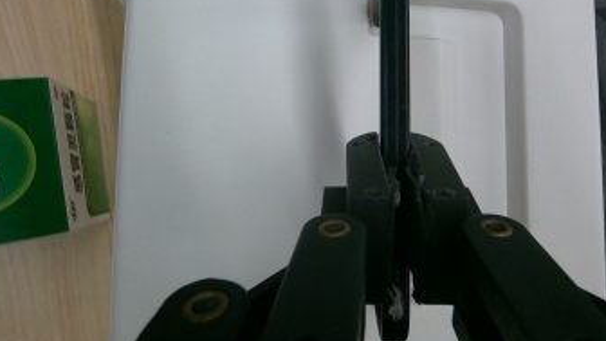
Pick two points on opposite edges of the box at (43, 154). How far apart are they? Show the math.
True span ≈ 8.2 cm
Opposite edges: (43, 78), (43, 233)
Span in the image = 233 − 78 = 155 px
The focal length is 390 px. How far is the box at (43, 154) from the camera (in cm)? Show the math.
Distance from the camera = focal length × true span ÷ span in the image = 390 × 8.2 ÷ 155 = 20.6 cm
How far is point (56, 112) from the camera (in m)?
0.21
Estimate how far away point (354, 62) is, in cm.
17.1
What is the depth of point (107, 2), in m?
0.29
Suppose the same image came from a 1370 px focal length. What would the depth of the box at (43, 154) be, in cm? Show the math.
Distance from the camera = focal length × true span ÷ span in the image = 1370 × 8.2 ÷ 155 = 72.5 cm
